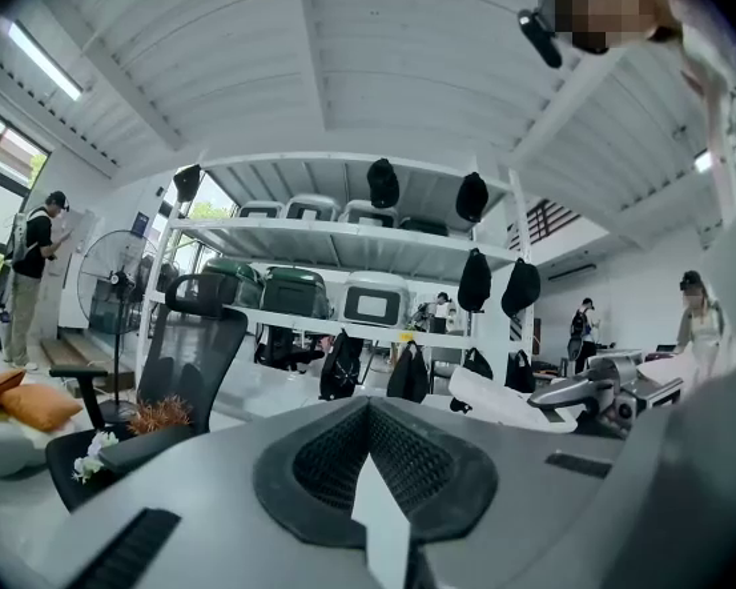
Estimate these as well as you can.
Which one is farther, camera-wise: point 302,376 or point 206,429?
Point 302,376.
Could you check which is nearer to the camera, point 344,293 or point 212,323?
Point 212,323.
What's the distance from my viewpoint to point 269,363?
1.455 m.
